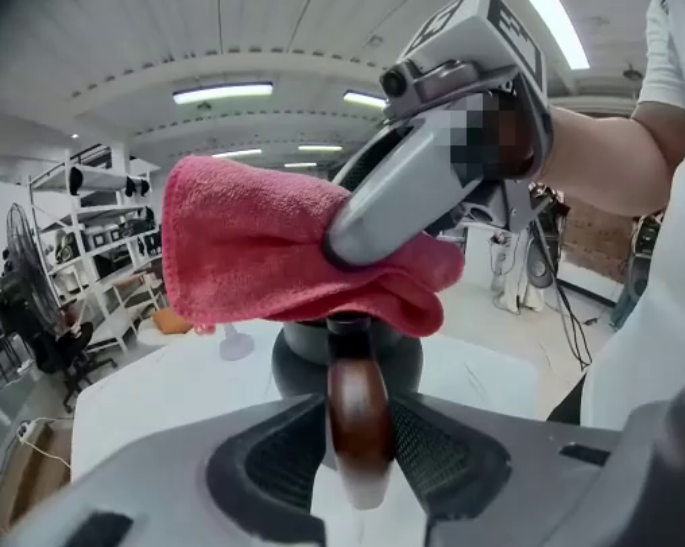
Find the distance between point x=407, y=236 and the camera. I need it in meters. 0.10 meters.
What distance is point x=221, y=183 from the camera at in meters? 0.08 meters.
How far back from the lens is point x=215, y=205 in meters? 0.08 meters.
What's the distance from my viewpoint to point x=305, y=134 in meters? 4.75 meters.
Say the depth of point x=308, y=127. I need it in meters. 4.36 meters.
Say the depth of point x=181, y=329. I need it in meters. 1.28 meters.
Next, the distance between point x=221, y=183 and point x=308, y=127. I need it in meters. 5.55 meters.
